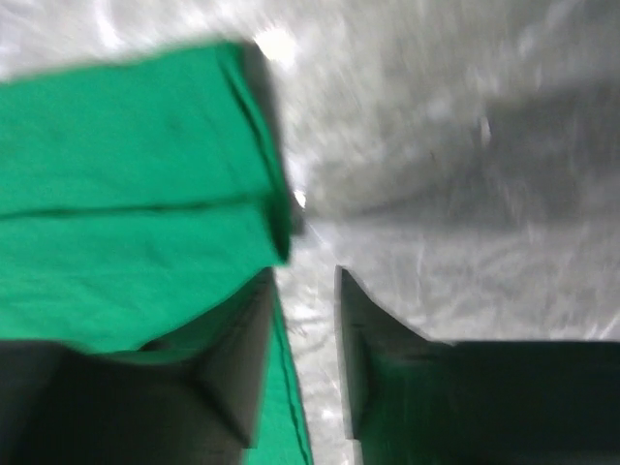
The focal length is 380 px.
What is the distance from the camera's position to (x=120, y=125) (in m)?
0.170

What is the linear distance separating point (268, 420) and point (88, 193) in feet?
0.562

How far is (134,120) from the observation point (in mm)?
168

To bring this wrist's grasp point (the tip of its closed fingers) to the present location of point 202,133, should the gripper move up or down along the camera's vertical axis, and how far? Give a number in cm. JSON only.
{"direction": "up", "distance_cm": 6.1}

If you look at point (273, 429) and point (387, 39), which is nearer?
point (387, 39)

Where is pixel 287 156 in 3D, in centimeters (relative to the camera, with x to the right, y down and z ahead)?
(-1.3, -3.2, 16.5)

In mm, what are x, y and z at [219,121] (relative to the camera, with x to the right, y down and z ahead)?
(-42, -46, 161)

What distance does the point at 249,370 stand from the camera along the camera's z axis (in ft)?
0.309

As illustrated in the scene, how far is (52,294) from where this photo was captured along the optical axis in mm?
225

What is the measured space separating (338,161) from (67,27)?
0.415ft

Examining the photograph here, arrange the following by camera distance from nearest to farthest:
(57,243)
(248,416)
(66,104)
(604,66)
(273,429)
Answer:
1. (248,416)
2. (604,66)
3. (66,104)
4. (57,243)
5. (273,429)

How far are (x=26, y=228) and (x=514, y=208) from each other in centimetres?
24.4

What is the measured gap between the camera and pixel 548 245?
0.532 ft

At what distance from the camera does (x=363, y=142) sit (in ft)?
0.515

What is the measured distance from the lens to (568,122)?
14.0 cm

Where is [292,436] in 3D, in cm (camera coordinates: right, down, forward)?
(-1.7, 13.2, 24.3)

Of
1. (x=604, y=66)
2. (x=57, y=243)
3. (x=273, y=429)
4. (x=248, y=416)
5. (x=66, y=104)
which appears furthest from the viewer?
(x=273, y=429)

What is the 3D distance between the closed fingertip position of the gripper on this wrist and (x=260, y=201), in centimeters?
4.5

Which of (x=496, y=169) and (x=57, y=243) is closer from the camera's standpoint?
(x=496, y=169)

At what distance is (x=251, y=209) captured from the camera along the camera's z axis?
176 millimetres

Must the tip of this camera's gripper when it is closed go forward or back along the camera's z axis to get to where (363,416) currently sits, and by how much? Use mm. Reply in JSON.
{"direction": "back", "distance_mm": 93}

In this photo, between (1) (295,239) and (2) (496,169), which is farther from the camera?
(1) (295,239)

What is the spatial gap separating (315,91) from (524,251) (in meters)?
0.113

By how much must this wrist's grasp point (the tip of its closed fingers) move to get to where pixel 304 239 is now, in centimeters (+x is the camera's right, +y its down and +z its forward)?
(-0.1, -1.4, 3.2)

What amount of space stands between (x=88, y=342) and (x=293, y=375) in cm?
13.3

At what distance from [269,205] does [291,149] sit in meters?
0.028

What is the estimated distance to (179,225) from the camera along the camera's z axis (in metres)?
0.187
